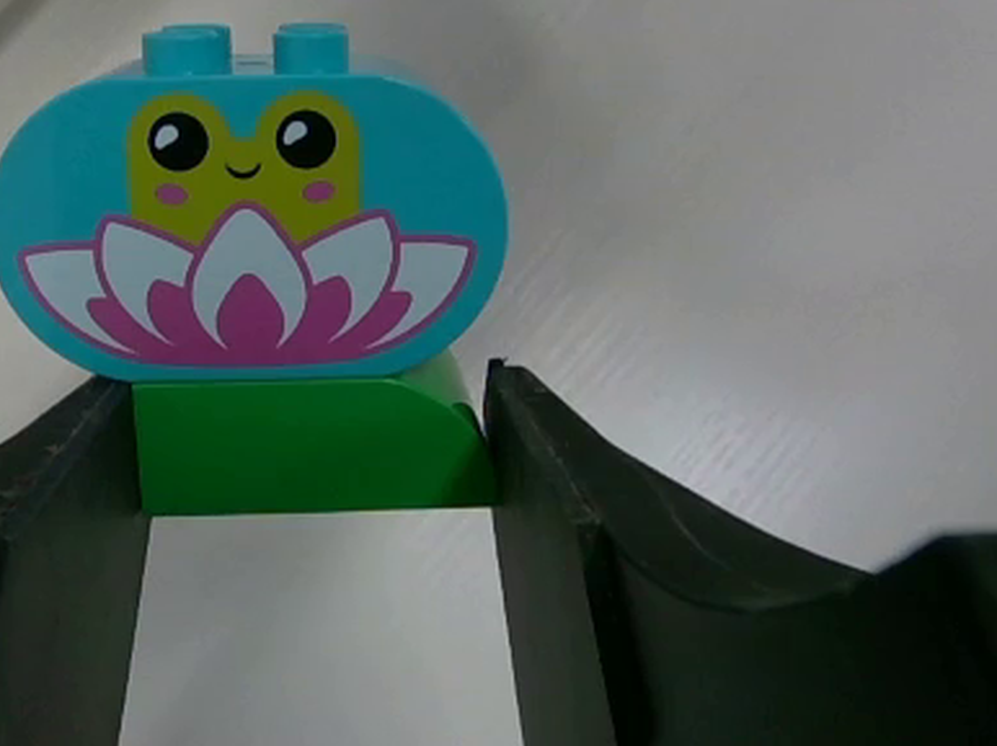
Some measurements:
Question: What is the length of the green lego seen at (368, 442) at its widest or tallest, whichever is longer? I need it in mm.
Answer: Around 43 mm.

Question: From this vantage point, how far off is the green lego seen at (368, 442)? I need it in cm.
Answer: Around 13.0 cm.

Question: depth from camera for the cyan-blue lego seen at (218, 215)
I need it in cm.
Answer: Around 12.0 cm.

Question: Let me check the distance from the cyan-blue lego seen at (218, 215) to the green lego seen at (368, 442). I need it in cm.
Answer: Around 3.5 cm.

